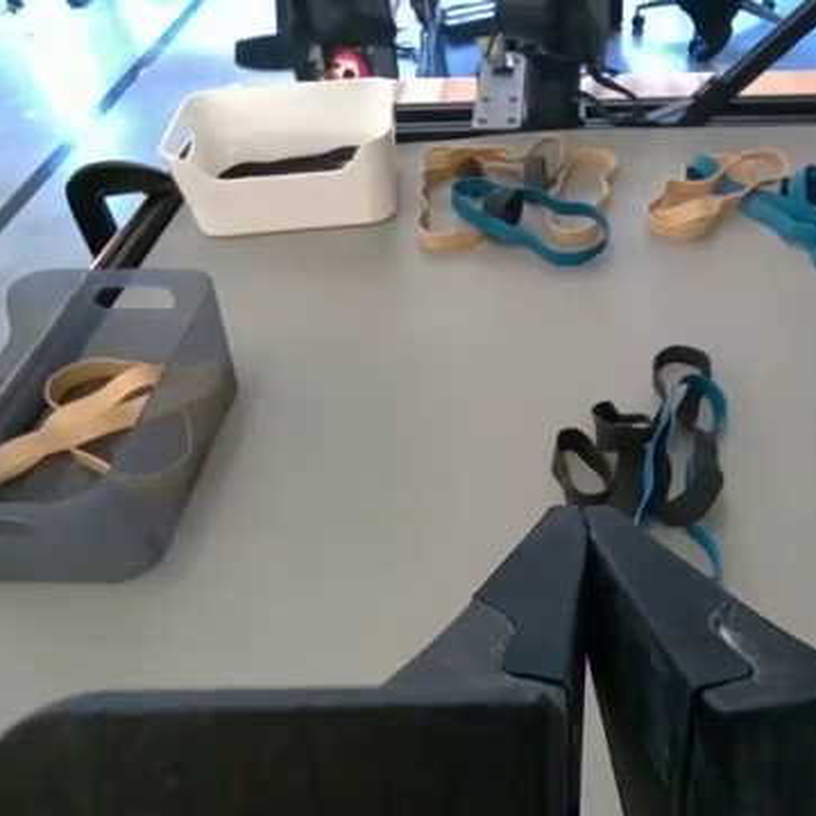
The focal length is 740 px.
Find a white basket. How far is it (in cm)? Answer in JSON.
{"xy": [250, 123], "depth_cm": 72.0}
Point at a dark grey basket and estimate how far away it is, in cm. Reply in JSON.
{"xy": [64, 524], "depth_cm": 36.3}
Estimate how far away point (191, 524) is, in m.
0.431
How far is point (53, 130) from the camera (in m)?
2.835
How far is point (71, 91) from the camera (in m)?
3.094
